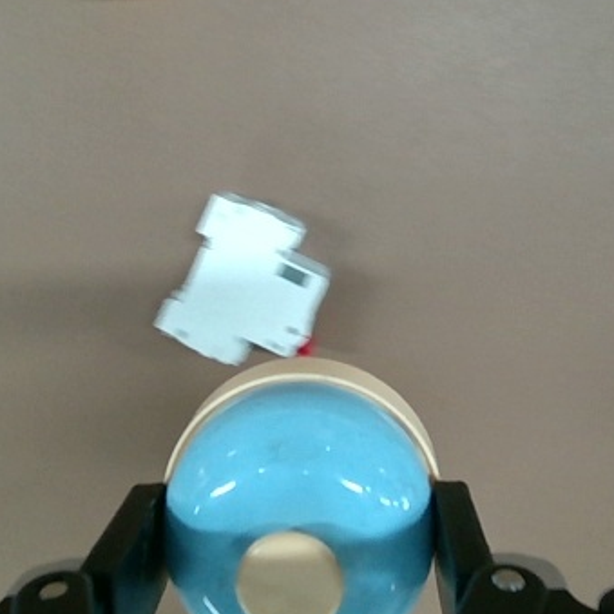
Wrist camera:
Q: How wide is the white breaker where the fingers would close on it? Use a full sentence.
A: In reality, the white breaker is 6.4 centimeters wide.
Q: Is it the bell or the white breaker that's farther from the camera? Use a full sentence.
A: Comparing how far the bell and the white breaker are from the camera, the farther is the white breaker.
